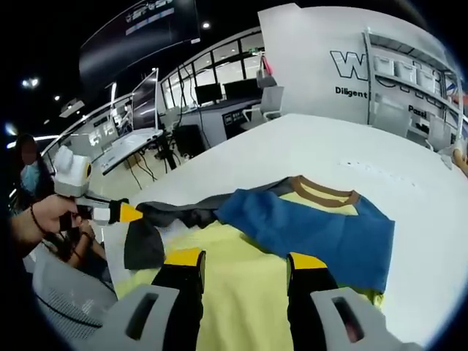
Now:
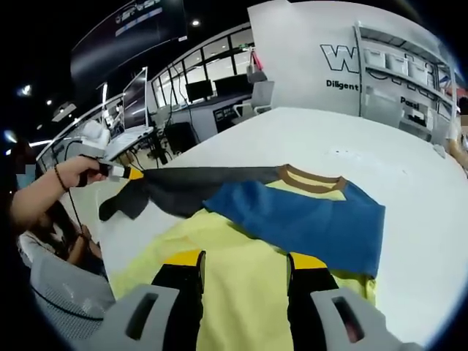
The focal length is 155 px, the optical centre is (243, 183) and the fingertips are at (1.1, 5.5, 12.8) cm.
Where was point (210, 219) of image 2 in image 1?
[223, 231]
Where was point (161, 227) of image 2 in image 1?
[172, 237]
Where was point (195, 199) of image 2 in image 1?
[206, 209]
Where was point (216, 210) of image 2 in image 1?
[229, 222]
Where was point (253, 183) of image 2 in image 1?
[267, 194]
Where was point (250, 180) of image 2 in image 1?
[264, 192]
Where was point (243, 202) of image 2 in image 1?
[257, 215]
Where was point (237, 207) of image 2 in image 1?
[250, 219]
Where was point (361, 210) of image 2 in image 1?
[372, 225]
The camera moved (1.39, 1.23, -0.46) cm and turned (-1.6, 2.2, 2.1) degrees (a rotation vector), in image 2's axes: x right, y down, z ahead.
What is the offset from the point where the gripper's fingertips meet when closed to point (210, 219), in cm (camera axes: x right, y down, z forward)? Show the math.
In image 1: (223, 231)
Lens distortion: small
With the camera's turn undone = (223, 231) rotated by (1.6, -2.2, -2.1) degrees = (219, 227)
Disparity in x = 219 − 210 = 9 px, too small to triangulate
Depth by eye ≈ 24.0 cm
Right of the camera ≈ -5.3 cm
Down from the camera ≈ 5.7 cm
Offset = (right, down, depth) − fingertips = (-5.3, 5.7, 24.0) − (1.1, 5.5, 12.8) = (-6.4, 0.2, 11.2) cm
Between the fingers? no
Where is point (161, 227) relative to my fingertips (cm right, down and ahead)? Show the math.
In image 1: (172, 237)
Lens distortion: too large to triangulate
Depth by eye ≈ 25.6 cm
Right of the camera ≈ -15.4 cm
Down from the camera ≈ 8.5 cm
Offset = (right, down, depth) − fingertips = (-15.4, 8.5, 25.6) − (1.1, 5.5, 12.8) = (-16.5, 3.0, 12.8) cm
Between the fingers? no
